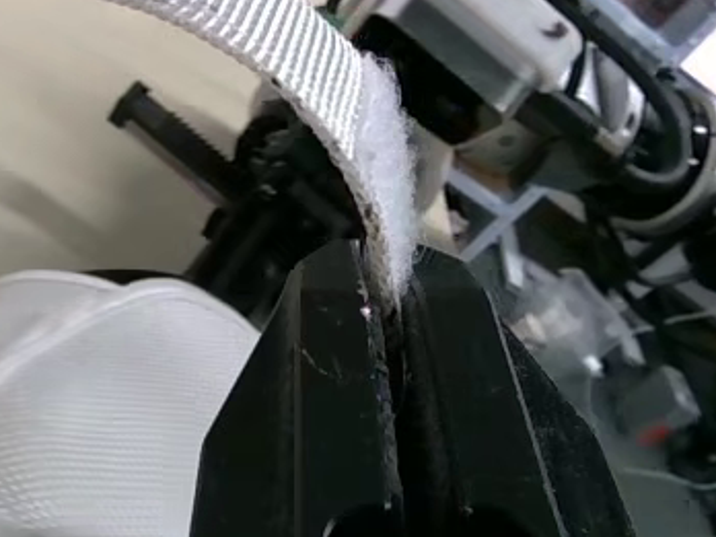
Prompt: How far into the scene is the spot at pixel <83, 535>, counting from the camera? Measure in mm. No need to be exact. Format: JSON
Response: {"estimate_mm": 117}

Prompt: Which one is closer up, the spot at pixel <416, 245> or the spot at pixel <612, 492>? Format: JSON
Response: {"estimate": "spot at pixel <612, 492>"}

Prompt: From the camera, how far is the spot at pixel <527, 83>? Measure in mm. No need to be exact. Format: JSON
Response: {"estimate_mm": 186}

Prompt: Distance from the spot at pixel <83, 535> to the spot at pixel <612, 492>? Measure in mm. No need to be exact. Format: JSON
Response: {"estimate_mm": 81}

